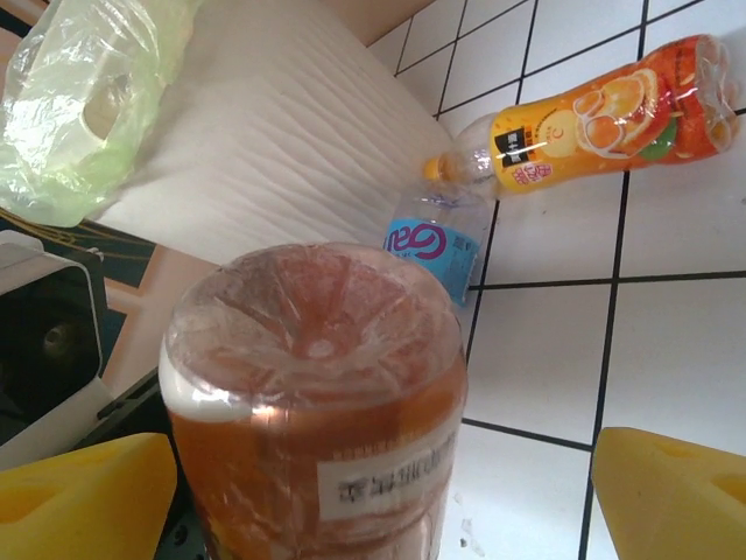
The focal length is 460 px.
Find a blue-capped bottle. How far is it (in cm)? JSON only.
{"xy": [438, 226], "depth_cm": 32.4}
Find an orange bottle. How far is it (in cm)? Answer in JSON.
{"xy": [659, 110], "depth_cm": 23.6}
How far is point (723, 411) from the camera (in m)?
0.216
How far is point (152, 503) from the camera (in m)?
0.084
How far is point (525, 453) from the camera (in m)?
0.280
